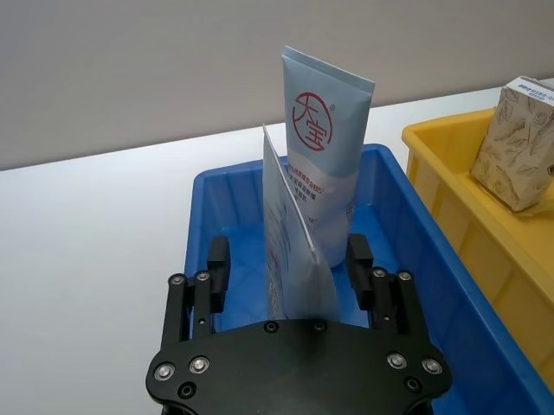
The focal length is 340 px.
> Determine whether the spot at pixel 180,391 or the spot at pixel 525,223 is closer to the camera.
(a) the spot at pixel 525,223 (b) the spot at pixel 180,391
(b) the spot at pixel 180,391
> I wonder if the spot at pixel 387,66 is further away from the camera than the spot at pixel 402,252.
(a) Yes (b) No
(a) Yes
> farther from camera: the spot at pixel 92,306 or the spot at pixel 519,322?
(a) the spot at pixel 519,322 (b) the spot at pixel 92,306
(b) the spot at pixel 92,306
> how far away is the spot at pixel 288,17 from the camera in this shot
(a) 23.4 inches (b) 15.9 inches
(b) 15.9 inches
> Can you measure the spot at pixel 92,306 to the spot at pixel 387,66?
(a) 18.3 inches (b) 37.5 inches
(a) 18.3 inches
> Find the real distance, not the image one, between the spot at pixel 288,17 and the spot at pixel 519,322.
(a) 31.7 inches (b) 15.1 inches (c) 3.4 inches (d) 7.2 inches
(b) 15.1 inches
